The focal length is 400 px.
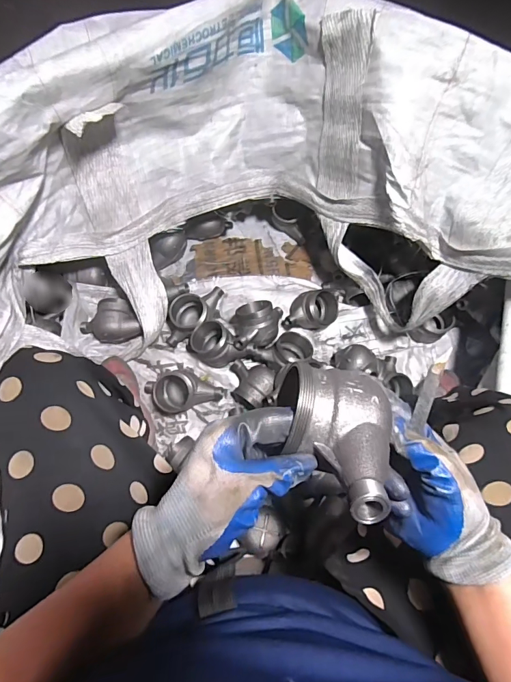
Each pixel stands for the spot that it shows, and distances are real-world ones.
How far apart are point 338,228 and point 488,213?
0.264 meters

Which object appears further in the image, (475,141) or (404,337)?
(404,337)

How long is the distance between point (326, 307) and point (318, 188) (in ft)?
0.831

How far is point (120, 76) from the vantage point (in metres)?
0.627

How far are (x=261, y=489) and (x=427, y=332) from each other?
75.5 cm

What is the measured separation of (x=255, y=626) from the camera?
273 millimetres

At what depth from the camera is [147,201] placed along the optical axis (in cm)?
82.2

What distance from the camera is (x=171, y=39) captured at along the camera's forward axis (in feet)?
2.076

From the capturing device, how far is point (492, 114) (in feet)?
2.128

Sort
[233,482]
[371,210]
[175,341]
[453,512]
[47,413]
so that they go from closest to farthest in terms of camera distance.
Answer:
[233,482]
[453,512]
[47,413]
[371,210]
[175,341]

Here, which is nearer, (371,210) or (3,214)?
(3,214)

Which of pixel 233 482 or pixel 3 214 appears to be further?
pixel 3 214

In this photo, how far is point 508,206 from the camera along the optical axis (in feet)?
2.189

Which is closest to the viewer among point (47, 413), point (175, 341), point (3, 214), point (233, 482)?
point (233, 482)

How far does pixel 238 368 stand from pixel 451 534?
554 mm

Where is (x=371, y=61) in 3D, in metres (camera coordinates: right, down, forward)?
(0.189, -0.452, 0.647)

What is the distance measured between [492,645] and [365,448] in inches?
6.82

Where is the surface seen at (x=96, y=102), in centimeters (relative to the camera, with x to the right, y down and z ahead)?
(-25.6, -38.5, 64.3)

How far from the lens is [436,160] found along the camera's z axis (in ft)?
2.278

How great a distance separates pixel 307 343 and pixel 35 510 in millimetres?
581

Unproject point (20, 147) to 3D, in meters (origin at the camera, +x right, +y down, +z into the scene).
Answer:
(-0.356, -0.294, 0.605)

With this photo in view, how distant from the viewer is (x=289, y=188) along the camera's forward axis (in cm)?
87.5

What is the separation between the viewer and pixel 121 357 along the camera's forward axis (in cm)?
86.4
